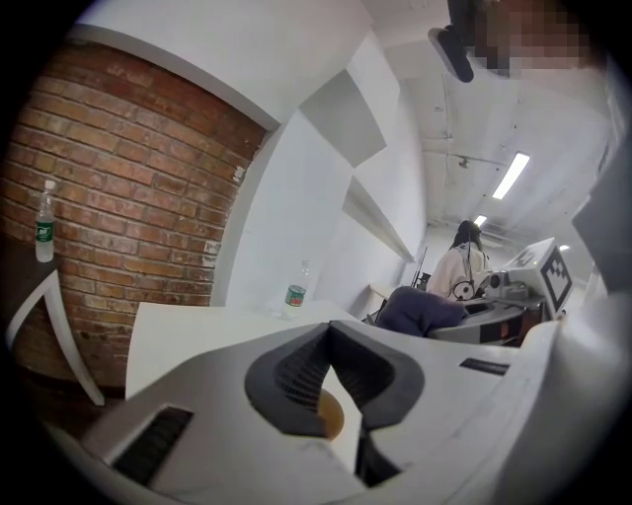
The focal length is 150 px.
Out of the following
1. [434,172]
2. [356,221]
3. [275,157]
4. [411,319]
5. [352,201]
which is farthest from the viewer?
[434,172]

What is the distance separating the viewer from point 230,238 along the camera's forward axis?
46.1 centimetres

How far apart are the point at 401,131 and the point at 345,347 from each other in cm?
178.2

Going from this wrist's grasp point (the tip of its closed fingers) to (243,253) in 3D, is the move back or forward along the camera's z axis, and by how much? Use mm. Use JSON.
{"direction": "forward", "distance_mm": 317}

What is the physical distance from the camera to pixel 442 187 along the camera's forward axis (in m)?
2.558

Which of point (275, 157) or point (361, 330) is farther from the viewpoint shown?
point (275, 157)

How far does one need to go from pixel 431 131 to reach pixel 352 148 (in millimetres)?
2060

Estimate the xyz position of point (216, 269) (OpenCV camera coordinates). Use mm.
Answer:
(-417, 84, 511)

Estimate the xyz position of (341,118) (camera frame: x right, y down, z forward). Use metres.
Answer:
(0.070, -0.490, 0.453)

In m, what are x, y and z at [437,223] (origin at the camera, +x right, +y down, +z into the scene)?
(3.480, -0.758, 3.800)

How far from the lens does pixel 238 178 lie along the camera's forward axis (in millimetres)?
498

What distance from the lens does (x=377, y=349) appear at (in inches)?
2.61

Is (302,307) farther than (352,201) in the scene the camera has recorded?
No

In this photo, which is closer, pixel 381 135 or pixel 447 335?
pixel 447 335

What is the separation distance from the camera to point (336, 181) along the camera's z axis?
2.067 feet

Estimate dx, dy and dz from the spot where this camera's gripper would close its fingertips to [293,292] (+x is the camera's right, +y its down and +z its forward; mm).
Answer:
(-104, 94, 370)

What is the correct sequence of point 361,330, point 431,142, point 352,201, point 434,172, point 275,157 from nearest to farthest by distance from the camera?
1. point 361,330
2. point 275,157
3. point 352,201
4. point 431,142
5. point 434,172

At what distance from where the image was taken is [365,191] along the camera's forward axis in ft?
3.005

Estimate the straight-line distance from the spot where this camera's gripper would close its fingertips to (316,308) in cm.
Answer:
59.0

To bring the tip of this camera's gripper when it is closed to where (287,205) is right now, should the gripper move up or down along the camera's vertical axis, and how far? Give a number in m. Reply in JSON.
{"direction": "up", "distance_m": 0.202}

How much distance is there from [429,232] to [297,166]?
485.4 cm

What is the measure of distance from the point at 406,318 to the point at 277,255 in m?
0.461

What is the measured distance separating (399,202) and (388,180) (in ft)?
1.512

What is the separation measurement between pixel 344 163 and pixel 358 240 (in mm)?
824

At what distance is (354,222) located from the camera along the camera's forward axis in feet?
3.924

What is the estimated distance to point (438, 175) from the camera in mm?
2265

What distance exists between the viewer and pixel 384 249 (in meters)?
1.980
